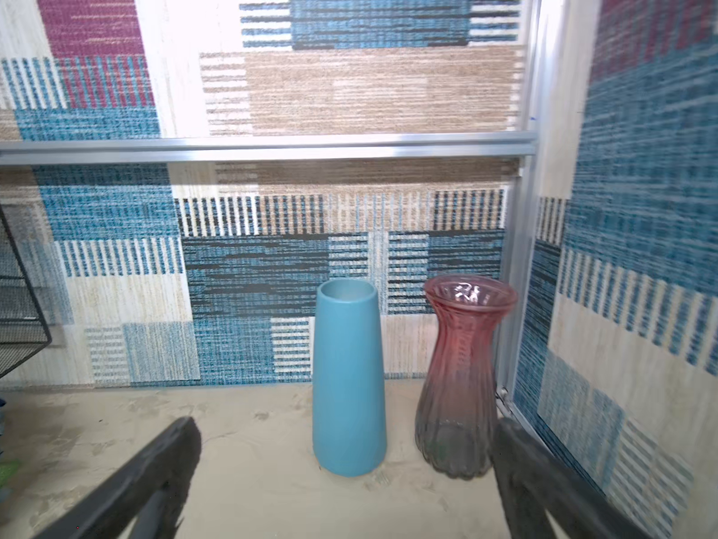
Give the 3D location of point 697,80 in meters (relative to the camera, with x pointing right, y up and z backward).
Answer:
(0.281, 0.148, -0.265)

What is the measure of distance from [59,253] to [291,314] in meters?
0.41

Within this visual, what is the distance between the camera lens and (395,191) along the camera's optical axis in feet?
1.65

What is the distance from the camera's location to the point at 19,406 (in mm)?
478

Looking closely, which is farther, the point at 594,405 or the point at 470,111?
the point at 470,111

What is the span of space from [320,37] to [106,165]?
382mm

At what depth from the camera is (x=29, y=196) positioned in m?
0.47

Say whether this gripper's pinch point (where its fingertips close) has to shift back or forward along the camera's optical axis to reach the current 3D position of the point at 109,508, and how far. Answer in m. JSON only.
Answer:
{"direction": "back", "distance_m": 0.035}

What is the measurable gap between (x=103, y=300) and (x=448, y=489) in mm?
613

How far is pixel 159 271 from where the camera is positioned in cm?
51.3

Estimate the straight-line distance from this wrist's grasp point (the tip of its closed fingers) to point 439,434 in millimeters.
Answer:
328

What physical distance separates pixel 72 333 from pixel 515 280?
2.597 feet

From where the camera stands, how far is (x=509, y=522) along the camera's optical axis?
89 mm

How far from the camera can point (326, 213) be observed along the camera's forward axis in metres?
0.51

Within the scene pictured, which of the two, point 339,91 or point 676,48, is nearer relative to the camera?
point 676,48

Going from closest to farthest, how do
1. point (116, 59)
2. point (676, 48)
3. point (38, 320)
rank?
point (676, 48) < point (116, 59) < point (38, 320)

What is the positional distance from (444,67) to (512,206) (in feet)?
0.75

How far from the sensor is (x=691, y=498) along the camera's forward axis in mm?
288

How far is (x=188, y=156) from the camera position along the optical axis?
0.41 meters

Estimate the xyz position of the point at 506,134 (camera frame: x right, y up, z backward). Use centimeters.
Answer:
(20.1, 17.4, -42.5)

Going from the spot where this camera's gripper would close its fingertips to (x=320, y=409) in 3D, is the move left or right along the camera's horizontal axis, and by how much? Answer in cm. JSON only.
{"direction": "left", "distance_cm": 4.2}

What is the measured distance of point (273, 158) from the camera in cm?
42.6

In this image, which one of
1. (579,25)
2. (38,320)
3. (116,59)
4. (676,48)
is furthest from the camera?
(38,320)

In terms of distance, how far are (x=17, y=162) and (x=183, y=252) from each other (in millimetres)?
241

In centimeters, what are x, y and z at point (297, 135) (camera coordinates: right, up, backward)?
(-9.6, 19.5, -46.4)

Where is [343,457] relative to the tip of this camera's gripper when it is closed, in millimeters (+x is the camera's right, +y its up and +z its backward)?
(-14, -161, -271)
